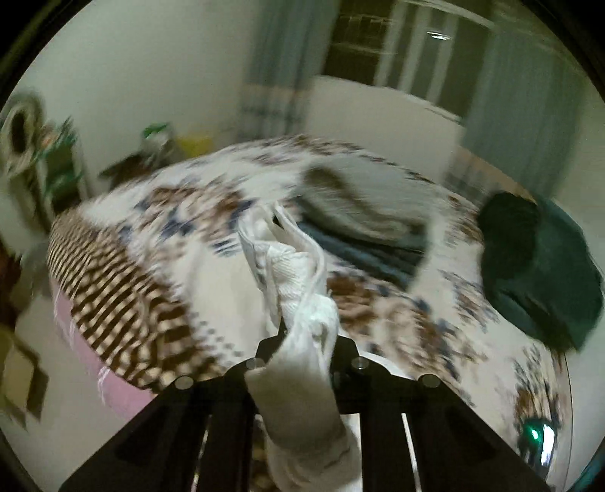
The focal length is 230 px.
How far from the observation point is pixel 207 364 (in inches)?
11.30

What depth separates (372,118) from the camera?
153.2 cm

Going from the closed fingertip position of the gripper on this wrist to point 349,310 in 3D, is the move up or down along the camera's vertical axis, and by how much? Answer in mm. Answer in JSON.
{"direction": "down", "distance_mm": 70}

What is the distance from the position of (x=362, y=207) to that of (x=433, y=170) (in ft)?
4.666

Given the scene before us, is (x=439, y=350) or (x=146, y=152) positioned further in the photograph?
(x=146, y=152)

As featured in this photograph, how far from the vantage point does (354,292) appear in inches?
18.54

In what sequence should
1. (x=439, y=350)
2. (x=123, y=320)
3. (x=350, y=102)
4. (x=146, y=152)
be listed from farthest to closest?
(x=350, y=102) → (x=146, y=152) → (x=439, y=350) → (x=123, y=320)

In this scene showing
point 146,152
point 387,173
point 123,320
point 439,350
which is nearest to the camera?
point 123,320

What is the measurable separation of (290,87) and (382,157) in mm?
960

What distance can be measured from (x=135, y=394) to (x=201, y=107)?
6.738 ft

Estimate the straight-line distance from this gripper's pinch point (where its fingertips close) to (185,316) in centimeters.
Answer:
28.6

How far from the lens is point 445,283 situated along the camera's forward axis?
57.1 cm

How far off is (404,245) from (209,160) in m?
0.801

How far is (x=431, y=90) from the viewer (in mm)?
1256

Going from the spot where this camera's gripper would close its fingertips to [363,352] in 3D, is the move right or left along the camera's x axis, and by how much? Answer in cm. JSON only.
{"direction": "right", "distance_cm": 9.9}

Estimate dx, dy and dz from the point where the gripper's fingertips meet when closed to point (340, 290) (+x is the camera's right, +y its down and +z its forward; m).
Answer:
(0.074, 0.035, 0.336)

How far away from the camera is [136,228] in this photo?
455 millimetres

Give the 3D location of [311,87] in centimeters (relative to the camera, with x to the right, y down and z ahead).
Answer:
(6.2, -143.7, 161.3)

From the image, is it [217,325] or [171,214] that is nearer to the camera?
[217,325]

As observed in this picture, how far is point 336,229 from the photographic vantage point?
0.537m

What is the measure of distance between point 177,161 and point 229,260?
130.3cm

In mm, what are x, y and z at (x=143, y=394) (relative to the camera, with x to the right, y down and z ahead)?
(-225, 192, 222)

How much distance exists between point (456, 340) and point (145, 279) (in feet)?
2.170

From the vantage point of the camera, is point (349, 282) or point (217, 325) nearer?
point (217, 325)

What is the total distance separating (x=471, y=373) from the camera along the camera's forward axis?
0.354 m

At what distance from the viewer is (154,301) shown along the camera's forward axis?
1.097 feet

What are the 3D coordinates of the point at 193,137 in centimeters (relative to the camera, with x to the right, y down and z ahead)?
(-93.5, -100.1, 161.4)
